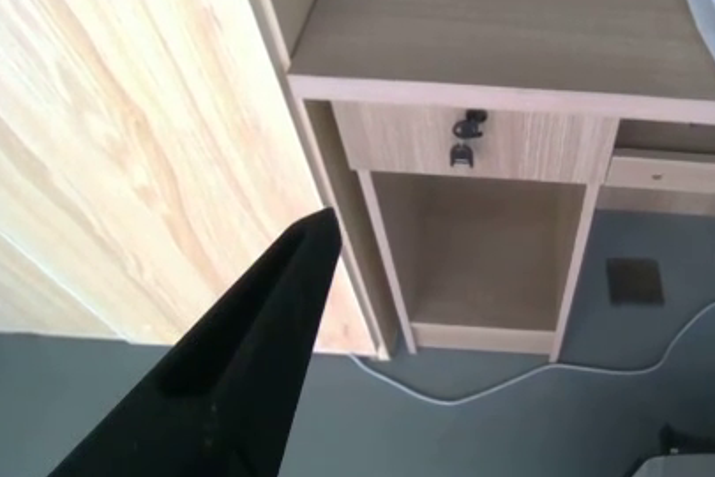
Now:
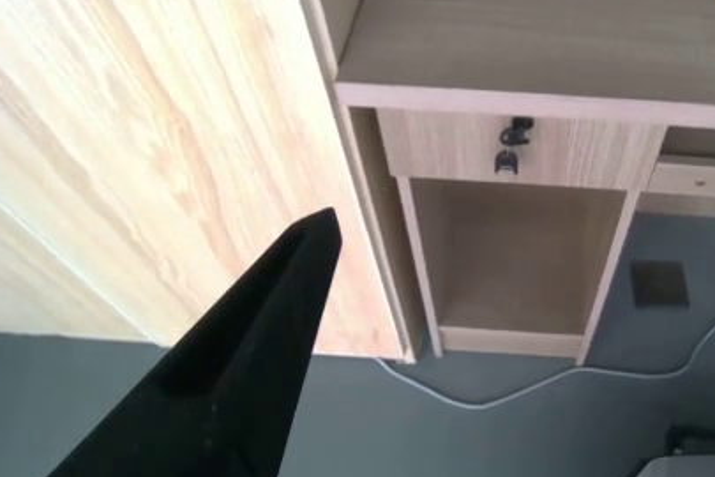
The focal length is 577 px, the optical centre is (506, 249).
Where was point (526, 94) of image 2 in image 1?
[479, 87]
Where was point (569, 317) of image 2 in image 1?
[542, 313]
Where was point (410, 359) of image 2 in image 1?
[383, 356]
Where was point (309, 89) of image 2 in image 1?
[262, 81]
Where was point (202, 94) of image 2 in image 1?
[155, 87]
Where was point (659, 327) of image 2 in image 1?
[633, 324]
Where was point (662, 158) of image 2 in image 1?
[619, 151]
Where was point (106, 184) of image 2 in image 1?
[66, 178]
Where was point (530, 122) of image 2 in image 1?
[483, 115]
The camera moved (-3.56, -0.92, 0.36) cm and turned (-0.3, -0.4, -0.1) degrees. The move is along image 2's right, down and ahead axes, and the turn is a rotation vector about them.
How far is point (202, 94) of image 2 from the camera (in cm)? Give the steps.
In image 1: (155, 87)
Lens distortion: small
Corrected for the turn = (155, 87) rotated by (0.3, 0.4, 0.1) degrees = (160, 84)
Shift in x = 160 − 202 = -42 px
Pixels from centre = 160 − 506 = -346 px
Depth = (focal length × move right − pixels from centre × move ahead) ÷ shift = (577 × (-3.56) − (-346) × 0.36) ÷ (-42) = (-2054.12 − (-124.56)) ÷ (-42) = -1929.56 ÷ (-42) = 45.9 cm
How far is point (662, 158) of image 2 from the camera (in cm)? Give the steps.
In image 1: (619, 151)
Lens distortion: small
Corrected for the turn = (619, 151) rotated by (0.3, 0.4, 0.1) degrees = (623, 148)
Shift in x = 623 − 662 = -39 px
Pixels from centre = 623 − 506 = 117 px
Depth = (focal length × move right − pixels from centre × move ahead) ÷ shift = (577 × (-3.56) − 117 × 0.36) ÷ (-39) = (-2054.12 − 42.12) ÷ (-39) = -2096.24 ÷ (-39) = 53.7 cm
